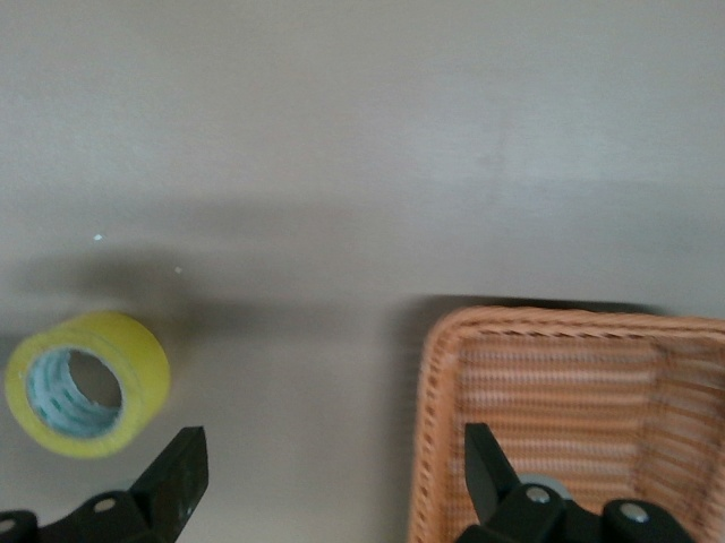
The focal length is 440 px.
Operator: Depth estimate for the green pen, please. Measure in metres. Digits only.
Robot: not in frame
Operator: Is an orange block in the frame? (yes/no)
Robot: no
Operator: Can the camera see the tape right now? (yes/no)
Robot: yes
